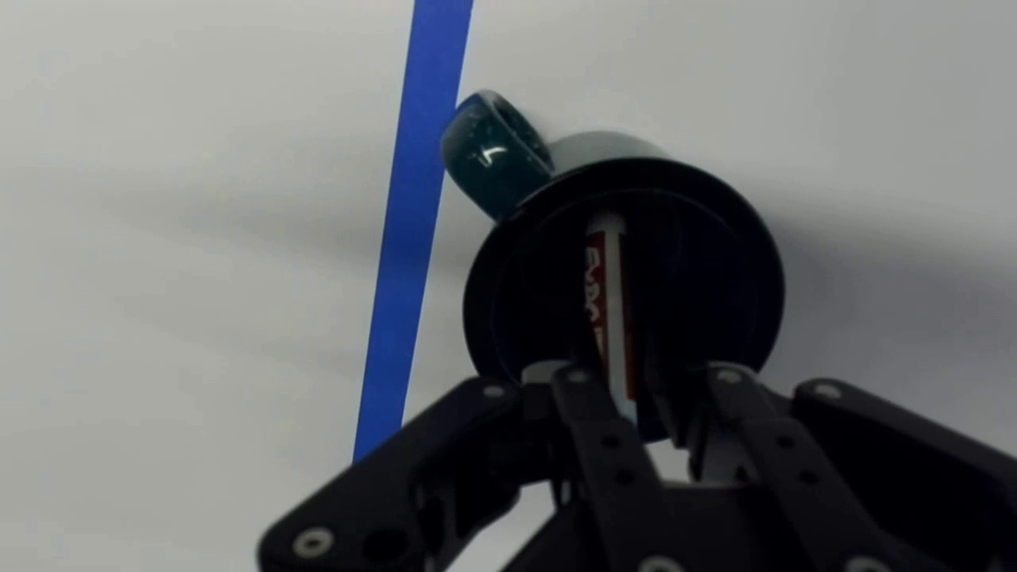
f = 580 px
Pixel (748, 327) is 9.1 cm above the table.
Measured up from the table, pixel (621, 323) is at 8.3 cm.
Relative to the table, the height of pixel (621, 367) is 9.6 cm.
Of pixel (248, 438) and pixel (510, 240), pixel (248, 438) is lower.
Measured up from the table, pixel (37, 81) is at 0.0 cm.
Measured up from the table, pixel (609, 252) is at 6.1 cm.
